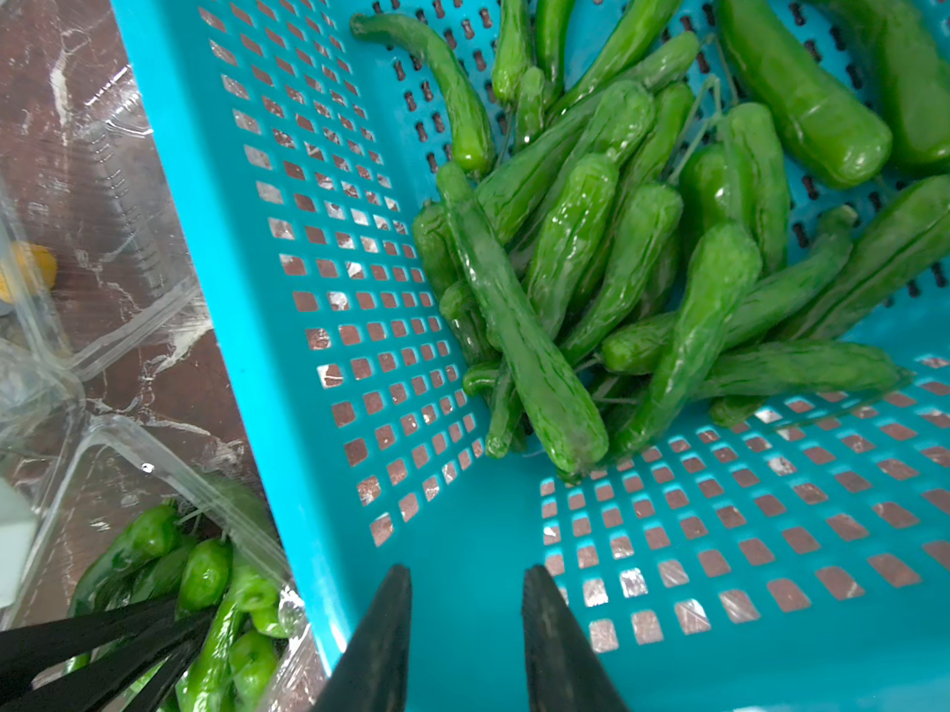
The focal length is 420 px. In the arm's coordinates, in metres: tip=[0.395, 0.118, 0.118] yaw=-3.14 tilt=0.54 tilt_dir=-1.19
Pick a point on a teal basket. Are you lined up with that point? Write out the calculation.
Teal basket: at (831, 573)
Spot straight below the gripper: (506, 493)
Error right in the image: about 0.083 m
Error up in the image: about 0.001 m
Image right, in the arm's axes = (cos(yaw), sin(yaw)) = (cos(-3.14), sin(-3.14)) = (-1.000, -0.002)
Image up, in the arm's axes = (-sin(yaw), cos(yaw)) = (0.002, -1.000)
Move = error right * image right + error up * image up = 0.083 * (-1.000, -0.002) + 0.001 * (0.002, -1.000) = (-0.083, -0.001) m
Goal = tip + move = (0.395, 0.118) + (-0.083, -0.001) = (0.312, 0.117) m
Length of the move = sqrt((-0.083)^2 + (-0.001)^2) = 0.083 m
Lined up (within 0.02 m)? 0.083 >= 0.02, so no
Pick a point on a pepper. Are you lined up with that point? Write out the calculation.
Pepper: at (389, 29)
Spot straight below the gripper: (506, 493)
Error right in the image: about -0.055 m
Error up in the image: about 0.188 m
Image right, in the arm's axes = (cos(yaw), sin(yaw)) = (cos(-3.14), sin(-3.14)) = (-1.000, -0.002)
Image up, in the arm's axes = (-sin(yaw), cos(yaw)) = (0.002, -1.000)
Move = error right * image right + error up * image up = -0.055 * (-1.000, -0.002) + 0.188 * (0.002, -1.000) = (0.055, -0.188) m
Goal = tip + move = (0.395, 0.118) + (0.055, -0.188) = (0.450, -0.070) m
Length of the move = sqrt(0.055^2 + (-0.188)^2) = 0.196 m
Lined up (within 0.02 m)? 0.196 >= 0.02, so no
